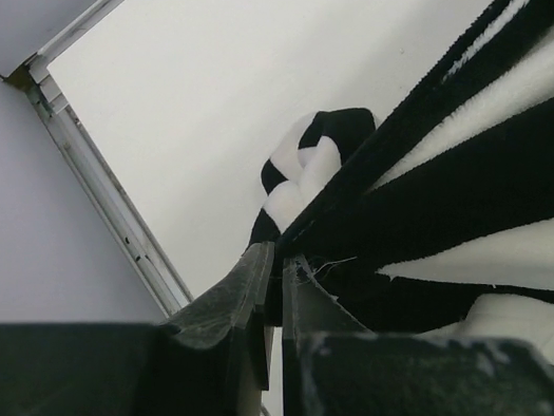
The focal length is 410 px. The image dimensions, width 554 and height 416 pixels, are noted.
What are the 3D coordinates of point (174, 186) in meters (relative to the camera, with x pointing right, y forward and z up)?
(-0.098, 0.397, 0.021)

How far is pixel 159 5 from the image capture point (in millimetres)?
433

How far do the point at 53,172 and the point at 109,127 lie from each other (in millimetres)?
73

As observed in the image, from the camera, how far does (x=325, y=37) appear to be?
1.254 ft

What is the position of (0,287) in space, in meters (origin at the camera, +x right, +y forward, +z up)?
(-0.178, 0.269, -0.051)

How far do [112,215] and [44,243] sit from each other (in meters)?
0.105

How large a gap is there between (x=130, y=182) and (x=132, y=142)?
1.61 inches

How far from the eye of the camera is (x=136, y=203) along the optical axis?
404mm

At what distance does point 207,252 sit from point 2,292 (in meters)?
0.160

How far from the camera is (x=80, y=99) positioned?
1.429 feet

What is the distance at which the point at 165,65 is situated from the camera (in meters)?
0.420

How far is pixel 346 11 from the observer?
381mm

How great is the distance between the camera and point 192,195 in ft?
1.286

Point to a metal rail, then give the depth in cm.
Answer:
(107, 193), 43.7 cm

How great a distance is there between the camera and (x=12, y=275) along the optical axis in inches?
11.25
